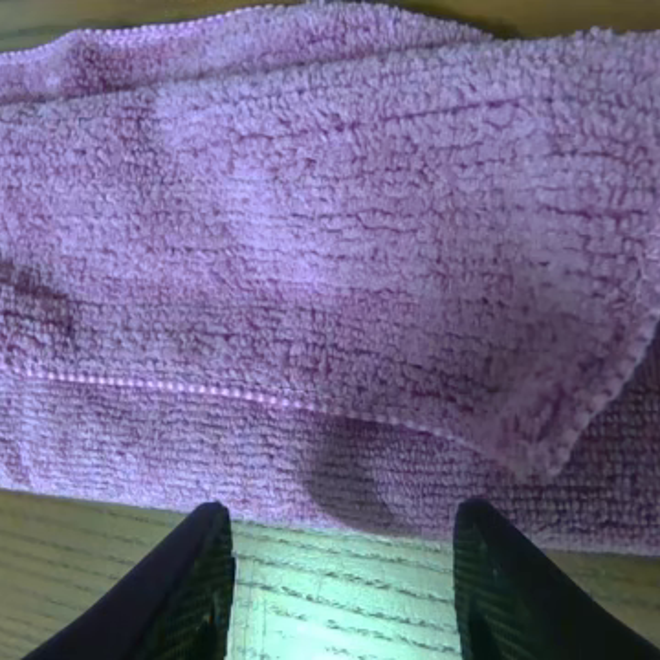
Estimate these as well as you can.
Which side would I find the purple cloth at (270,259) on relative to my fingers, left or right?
Left.
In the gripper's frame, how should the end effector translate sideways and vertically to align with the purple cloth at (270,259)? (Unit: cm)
Left: 1.3 cm, up: 3.5 cm.
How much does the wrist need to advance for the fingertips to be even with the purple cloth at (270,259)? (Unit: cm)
Approximately 4.0 cm.
